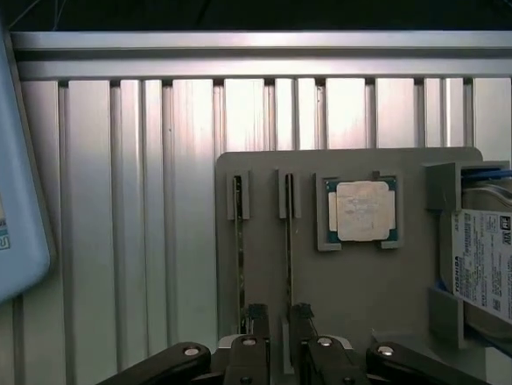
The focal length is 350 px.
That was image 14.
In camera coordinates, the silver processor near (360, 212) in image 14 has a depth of 24.9 cm.
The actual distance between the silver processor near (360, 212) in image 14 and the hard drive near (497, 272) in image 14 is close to 8.9 cm.
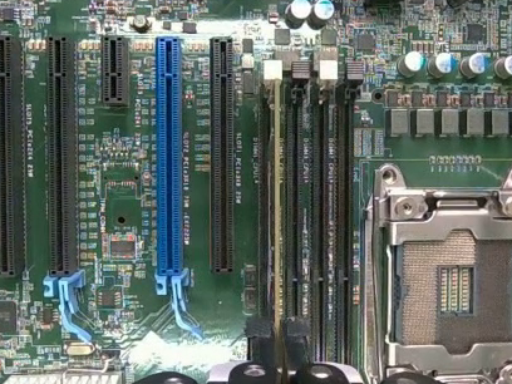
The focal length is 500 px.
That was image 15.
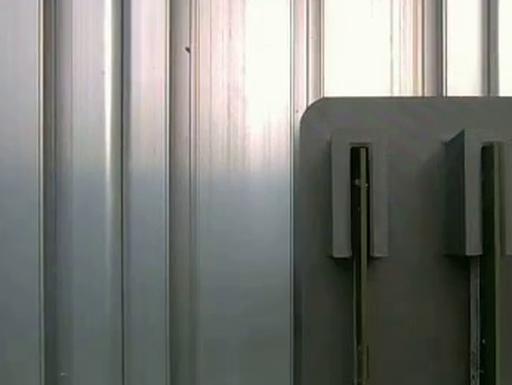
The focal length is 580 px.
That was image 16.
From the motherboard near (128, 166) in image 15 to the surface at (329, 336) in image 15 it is 10.5 cm.
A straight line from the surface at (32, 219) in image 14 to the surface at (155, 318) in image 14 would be 11.3 cm long.
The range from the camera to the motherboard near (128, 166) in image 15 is 19.3 cm.
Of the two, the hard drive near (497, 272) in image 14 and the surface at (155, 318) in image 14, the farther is the surface at (155, 318) in image 14.
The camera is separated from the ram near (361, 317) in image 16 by 16.4 cm.
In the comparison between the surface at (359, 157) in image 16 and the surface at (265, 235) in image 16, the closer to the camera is the surface at (359, 157) in image 16.
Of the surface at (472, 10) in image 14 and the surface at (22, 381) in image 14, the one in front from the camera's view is the surface at (22, 381) in image 14.
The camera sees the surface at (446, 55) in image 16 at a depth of 18.8 cm.
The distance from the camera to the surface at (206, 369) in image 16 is 18.5 cm.
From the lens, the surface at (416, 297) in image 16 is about 17.3 cm away.
